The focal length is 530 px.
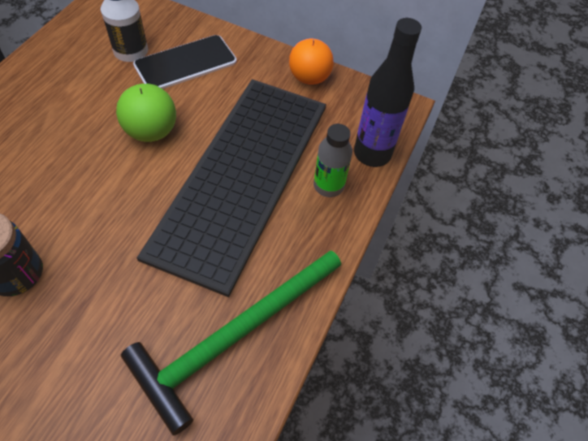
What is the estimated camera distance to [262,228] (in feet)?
2.354

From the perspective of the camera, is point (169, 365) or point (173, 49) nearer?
point (169, 365)

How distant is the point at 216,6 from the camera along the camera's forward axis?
112.2 cm

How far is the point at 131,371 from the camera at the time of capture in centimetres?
60.2

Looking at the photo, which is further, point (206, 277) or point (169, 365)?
point (206, 277)

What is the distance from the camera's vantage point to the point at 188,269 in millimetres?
672

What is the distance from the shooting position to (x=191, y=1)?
3.753ft

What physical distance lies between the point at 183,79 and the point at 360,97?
0.289 m

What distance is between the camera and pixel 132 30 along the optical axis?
83.9 cm

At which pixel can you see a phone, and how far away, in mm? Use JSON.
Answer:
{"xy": [185, 62], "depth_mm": 880}

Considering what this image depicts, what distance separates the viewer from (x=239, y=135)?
794 millimetres

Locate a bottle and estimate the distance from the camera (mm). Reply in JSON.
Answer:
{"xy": [123, 23], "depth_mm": 822}

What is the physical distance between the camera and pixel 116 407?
0.596m

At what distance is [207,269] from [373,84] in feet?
1.049

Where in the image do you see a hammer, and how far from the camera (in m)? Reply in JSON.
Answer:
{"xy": [214, 345], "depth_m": 0.614}

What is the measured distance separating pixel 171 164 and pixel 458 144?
5.105 ft

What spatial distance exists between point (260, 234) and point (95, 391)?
0.275m

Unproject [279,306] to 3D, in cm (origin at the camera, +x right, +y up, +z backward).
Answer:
(-1.7, -10.6, -65.0)

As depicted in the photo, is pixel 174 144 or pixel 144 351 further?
pixel 174 144

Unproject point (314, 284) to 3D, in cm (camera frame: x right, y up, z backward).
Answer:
(2.7, -8.2, -67.5)
